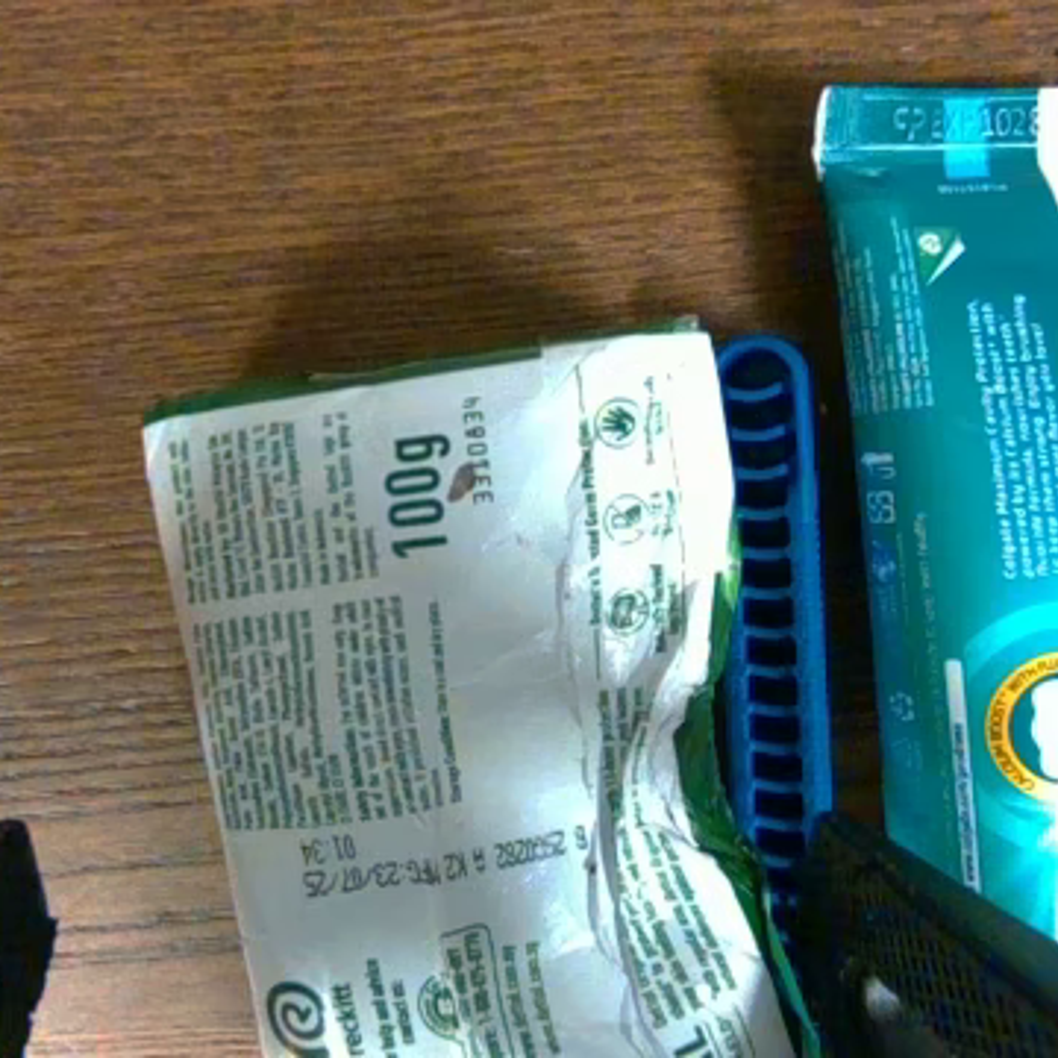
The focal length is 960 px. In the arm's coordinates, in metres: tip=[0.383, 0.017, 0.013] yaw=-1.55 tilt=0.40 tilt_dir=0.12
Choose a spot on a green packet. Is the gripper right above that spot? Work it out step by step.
Green packet: at (448, 524)
Where the gripper would land: (418, 868)
Offset right in the image ≈ 0.003 m
Offset up in the image ≈ 0.035 m
Image right, in the arm's axes = (cos(yaw), sin(yaw)) = (cos(-1.55), sin(-1.55)) = (0.021, -1.000)
Image up, in the arm's axes = (-sin(yaw), cos(yaw)) = (1.000, 0.021)
Move = offset right · image right + offset up · image up = 0.003 · (0.021, -1.000) + 0.035 · (1.000, 0.021) = (0.035, -0.002) m
Goal = tip + move = (0.383, 0.017) + (0.035, -0.002) = (0.418, 0.015) m
Length of the move = √(0.035² + (-0.002)²) = 0.035 m
Lined up (within 0.02 m)? 0.035 ≥ 0.02, so no
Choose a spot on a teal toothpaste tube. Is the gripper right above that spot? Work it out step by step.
Teal toothpaste tube: at (950, 163)
Where the gripper would land: (418, 868)
Offset right in the image ≈ 0.057 m
Offset up in the image ≈ 0.074 m
Image right, in the arm's axes = (cos(yaw), sin(yaw)) = (cos(-1.55), sin(-1.55)) = (0.021, -1.000)
Image up, in the arm's axes = (-sin(yaw), cos(yaw)) = (1.000, 0.021)
Move = offset right · image right + offset up · image up = 0.057 · (0.021, -1.000) + 0.074 · (1.000, 0.021) = (0.075, -0.055) m
Goal = tip + move = (0.383, 0.017) + (0.075, -0.055) = (0.458, -0.038) m
Length of the move = √(0.075² + (-0.055)²) = 0.093 m
Lined up (within 0.02 m)? 0.093 ≥ 0.02, so no
